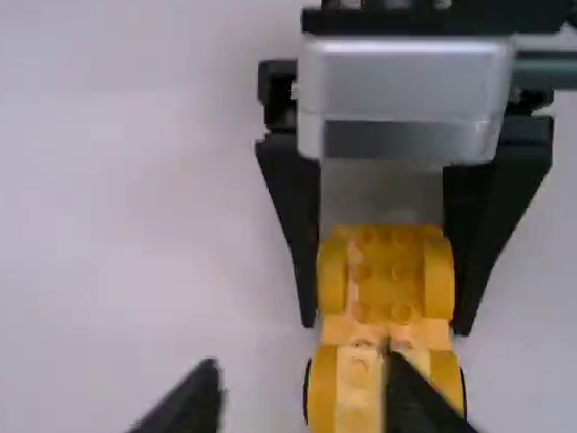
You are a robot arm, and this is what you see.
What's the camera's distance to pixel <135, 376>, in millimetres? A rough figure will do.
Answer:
202
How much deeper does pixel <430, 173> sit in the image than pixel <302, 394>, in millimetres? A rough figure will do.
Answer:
31
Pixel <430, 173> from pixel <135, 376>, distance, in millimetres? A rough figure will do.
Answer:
181
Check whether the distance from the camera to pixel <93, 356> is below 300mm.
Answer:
Yep.
